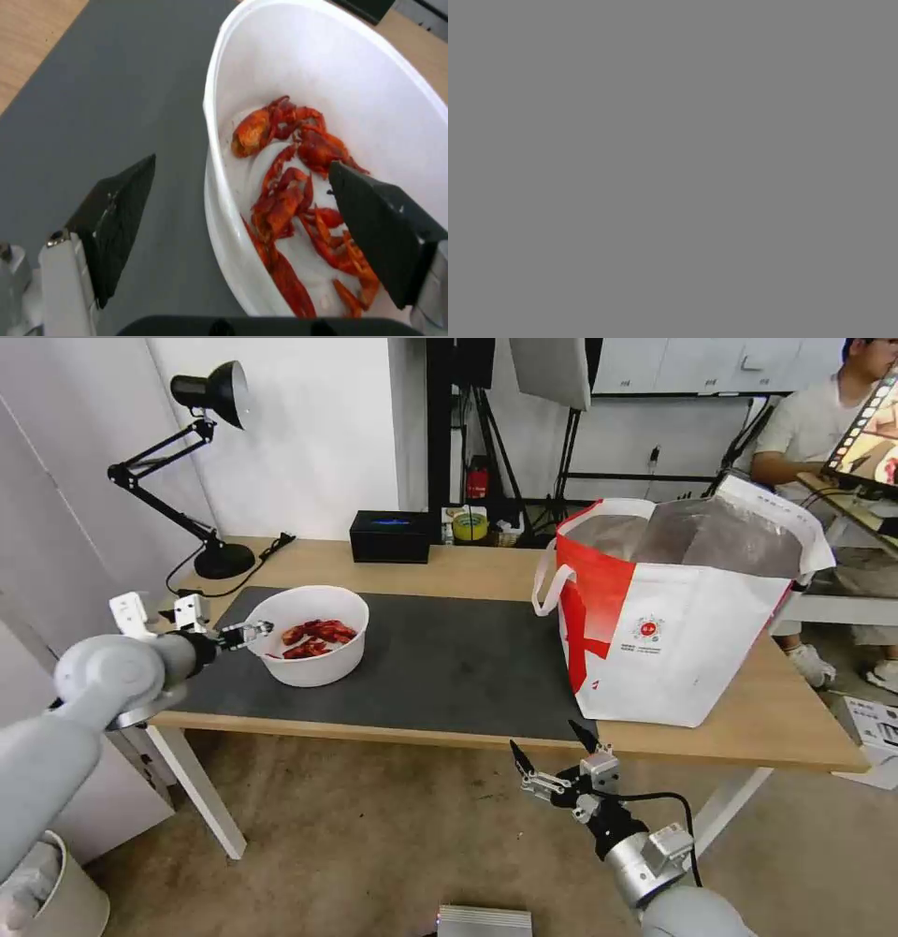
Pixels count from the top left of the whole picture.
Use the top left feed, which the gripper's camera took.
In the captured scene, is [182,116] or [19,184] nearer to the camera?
[19,184]

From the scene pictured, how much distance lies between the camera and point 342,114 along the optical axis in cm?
24.6

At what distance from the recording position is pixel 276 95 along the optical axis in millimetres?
243

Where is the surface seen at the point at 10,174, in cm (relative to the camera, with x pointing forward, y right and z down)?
(16.7, -15.8, 0.3)

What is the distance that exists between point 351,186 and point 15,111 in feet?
0.817

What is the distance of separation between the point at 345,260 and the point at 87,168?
0.223m

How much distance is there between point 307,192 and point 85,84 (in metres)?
0.223

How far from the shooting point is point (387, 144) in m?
0.230

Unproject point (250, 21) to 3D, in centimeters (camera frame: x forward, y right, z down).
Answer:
(18.7, 2.2, -9.1)

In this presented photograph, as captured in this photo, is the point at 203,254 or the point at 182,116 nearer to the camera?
the point at 203,254

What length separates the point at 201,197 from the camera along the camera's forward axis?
0.696ft

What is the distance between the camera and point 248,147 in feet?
0.703

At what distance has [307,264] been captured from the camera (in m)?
0.196

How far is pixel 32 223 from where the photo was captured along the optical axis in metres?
0.160

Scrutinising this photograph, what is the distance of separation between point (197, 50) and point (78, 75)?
0.134 meters

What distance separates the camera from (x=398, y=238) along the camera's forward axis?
80 millimetres

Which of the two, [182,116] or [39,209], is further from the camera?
[182,116]
